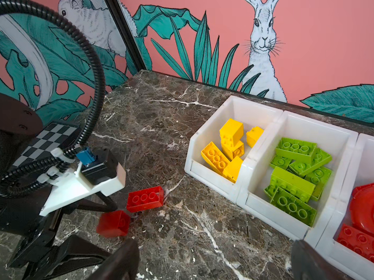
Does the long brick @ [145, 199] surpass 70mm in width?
No

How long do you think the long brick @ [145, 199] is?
72mm

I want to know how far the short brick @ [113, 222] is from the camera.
308mm

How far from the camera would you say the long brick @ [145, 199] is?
335mm

